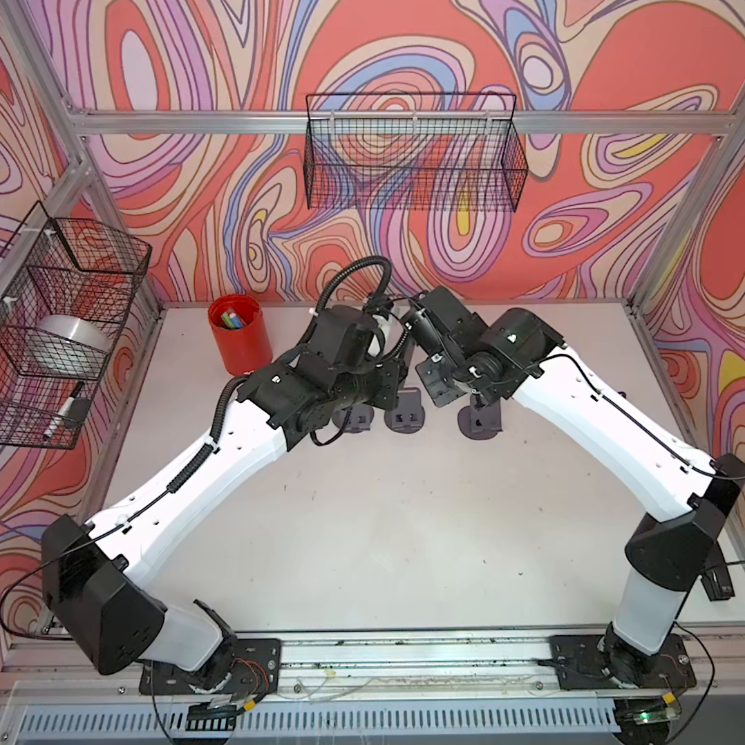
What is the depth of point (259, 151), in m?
0.97
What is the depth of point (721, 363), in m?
0.97
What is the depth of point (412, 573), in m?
0.85
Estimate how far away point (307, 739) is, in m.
0.69
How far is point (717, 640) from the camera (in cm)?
78.8
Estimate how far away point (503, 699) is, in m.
0.73
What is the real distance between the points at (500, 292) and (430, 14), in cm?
61.9
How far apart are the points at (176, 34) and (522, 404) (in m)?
0.80
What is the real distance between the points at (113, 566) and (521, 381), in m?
0.39
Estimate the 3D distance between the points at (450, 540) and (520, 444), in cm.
23.8
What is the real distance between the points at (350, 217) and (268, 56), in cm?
34.0
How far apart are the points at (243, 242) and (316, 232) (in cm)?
16.8
